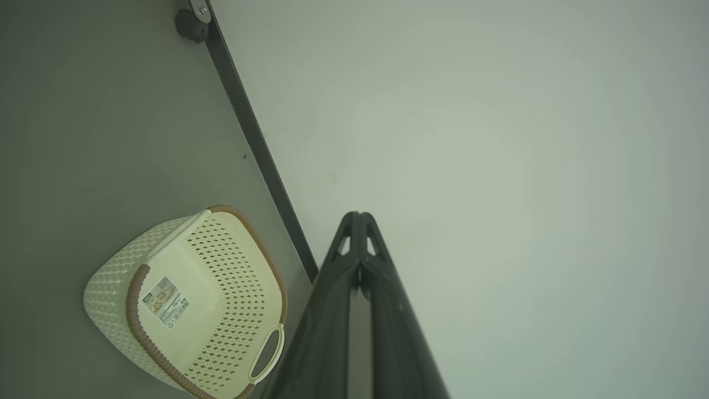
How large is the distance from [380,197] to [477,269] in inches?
13.50

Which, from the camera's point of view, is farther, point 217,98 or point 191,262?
point 217,98

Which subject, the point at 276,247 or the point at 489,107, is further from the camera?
the point at 276,247

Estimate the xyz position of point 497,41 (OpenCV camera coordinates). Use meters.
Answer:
(0.271, -0.336, 0.506)

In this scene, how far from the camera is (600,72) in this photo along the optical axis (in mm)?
481

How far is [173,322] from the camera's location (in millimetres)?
468

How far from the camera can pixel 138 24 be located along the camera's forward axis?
46.6 cm

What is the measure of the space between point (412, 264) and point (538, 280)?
13.33 inches

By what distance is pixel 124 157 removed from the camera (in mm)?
427

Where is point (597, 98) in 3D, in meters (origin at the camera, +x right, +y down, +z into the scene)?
(0.467, -0.228, 0.501)

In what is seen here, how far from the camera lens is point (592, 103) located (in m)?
0.508

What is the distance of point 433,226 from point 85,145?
2.350ft

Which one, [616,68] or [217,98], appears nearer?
[616,68]

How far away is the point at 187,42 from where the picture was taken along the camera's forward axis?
1.856 feet

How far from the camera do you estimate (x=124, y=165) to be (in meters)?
0.427

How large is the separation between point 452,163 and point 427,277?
1.157 ft

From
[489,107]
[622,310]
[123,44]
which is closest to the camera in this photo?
[123,44]

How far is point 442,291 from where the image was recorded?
821mm

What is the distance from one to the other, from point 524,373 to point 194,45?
137.4 centimetres

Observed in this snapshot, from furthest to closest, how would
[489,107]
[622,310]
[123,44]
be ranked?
[622,310]
[489,107]
[123,44]

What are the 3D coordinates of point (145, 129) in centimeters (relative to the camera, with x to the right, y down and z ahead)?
(-38.0, -15.4, 46.5)

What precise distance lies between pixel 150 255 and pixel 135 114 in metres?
0.271

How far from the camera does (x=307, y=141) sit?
2.243ft
